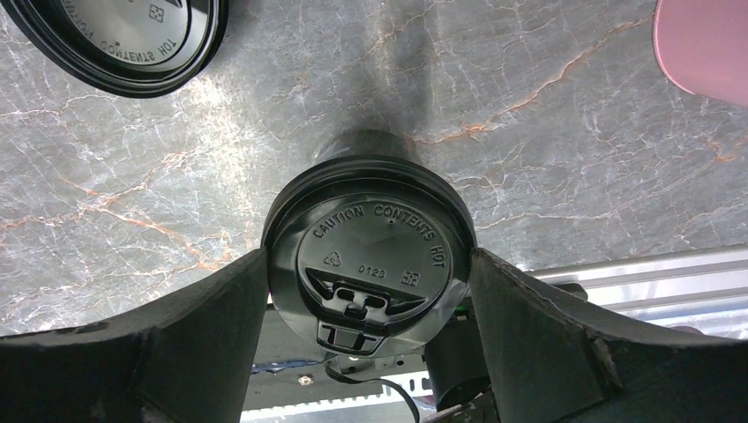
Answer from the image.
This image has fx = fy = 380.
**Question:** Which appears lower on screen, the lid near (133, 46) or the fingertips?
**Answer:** The fingertips.

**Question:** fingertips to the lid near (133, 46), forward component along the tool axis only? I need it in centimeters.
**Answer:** Roughly 9.5 centimeters.

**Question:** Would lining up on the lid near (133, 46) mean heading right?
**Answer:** No.

